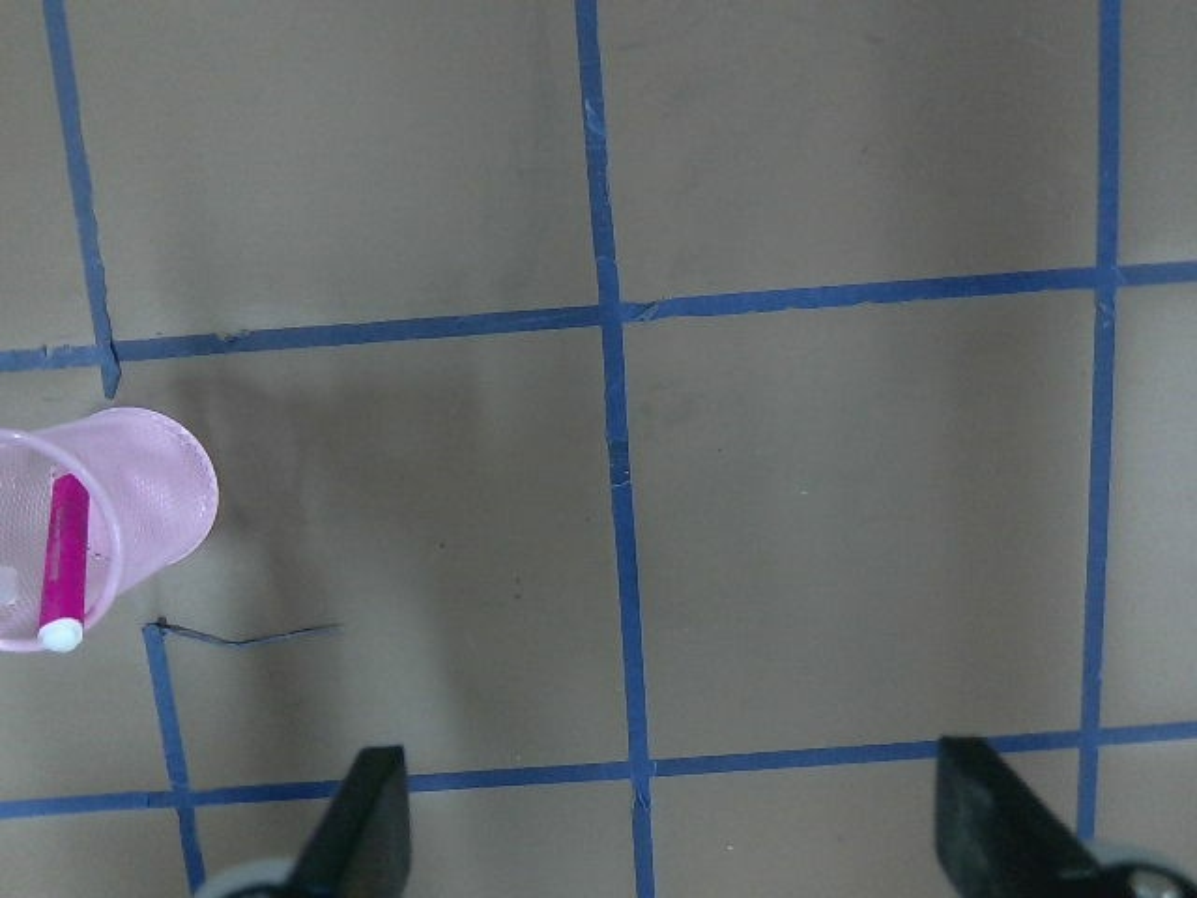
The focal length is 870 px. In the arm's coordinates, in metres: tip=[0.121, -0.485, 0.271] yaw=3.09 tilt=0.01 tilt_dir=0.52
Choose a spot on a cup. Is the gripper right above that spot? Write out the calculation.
Cup: at (133, 504)
Going straight down, the gripper lands at: (631, 500)
Offset right in the picture ≈ -0.205 m
Offset up in the picture ≈ 0.016 m
Picture right, in the arm's axes = (cos(yaw), sin(yaw)) = (cos(3.09), sin(3.09)) = (-0.999, 0.052)
Picture up, in the arm's axes = (-sin(yaw), cos(yaw)) = (-0.052, -0.999)
Move = offset right × picture right + offset up × picture up = -0.205 × (-0.999, 0.052) + 0.016 × (-0.052, -0.999) = (0.204, -0.027) m
Target = tip + move = (0.121, -0.485) + (0.204, -0.027) = (0.325, -0.512) m
Length of the move = √(0.204² + (-0.027)²) = 0.206 m
Lined up (within 0.02 m)? 0.206 ≥ 0.02, so no
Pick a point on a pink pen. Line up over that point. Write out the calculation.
Pink pen: at (66, 560)
Going straight down, the gripper lands at: (631, 500)
Offset right in the picture ≈ -0.230 m
Offset up in the picture ≈ -0.005 m
Picture right, in the arm's axes = (cos(yaw), sin(yaw)) = (cos(3.09), sin(3.09)) = (-0.999, 0.052)
Picture up, in the arm's axes = (-sin(yaw), cos(yaw)) = (-0.052, -0.999)
Move = offset right × picture right + offset up × picture up = -0.230 × (-0.999, 0.052) + (-0.005) × (-0.052, -0.999) = (0.230, -0.007) m
Target = tip + move = (0.121, -0.485) + (0.230, -0.007) = (0.351, -0.492) m
Length of the move = √(0.230² + (-0.007)²) = 0.230 m
Lined up before the move (within 0.02 m)? 0.230 ≥ 0.02, so no
